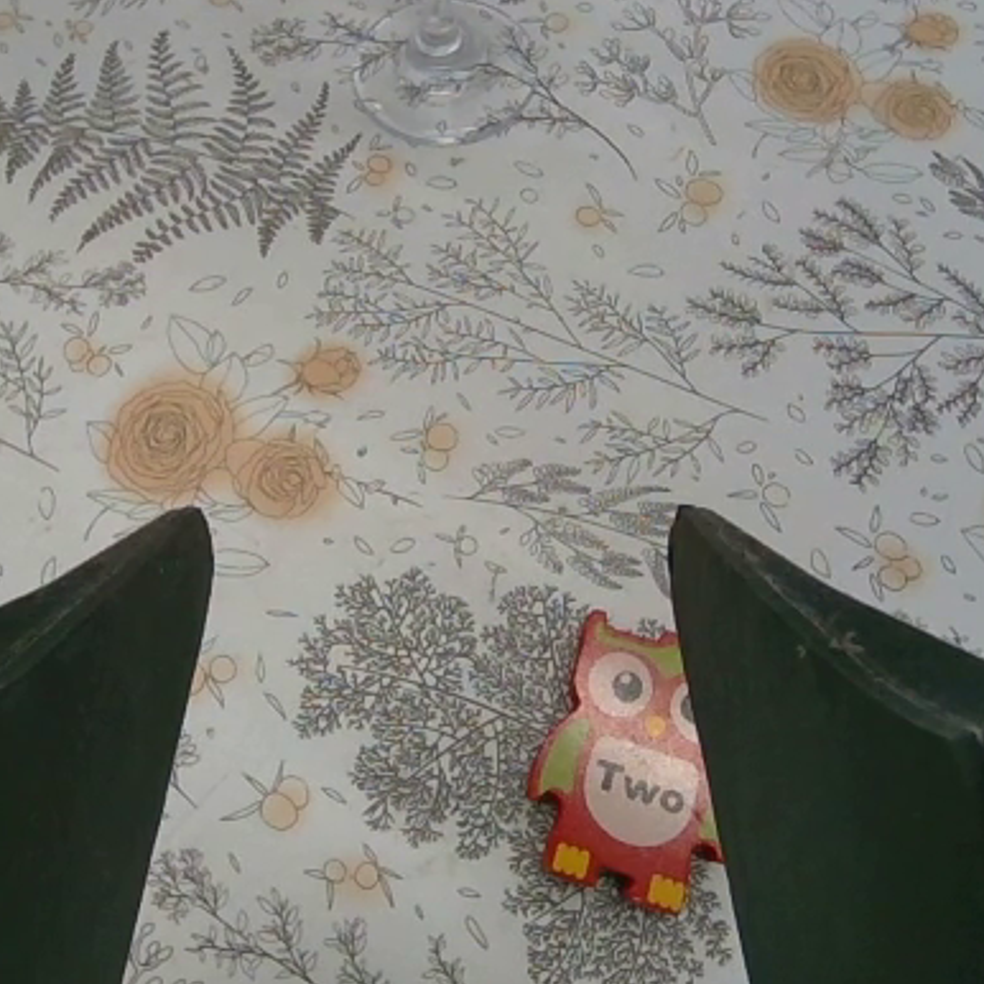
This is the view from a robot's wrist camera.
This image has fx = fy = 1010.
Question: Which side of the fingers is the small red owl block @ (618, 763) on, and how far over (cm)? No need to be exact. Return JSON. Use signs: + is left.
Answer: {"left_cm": -5}

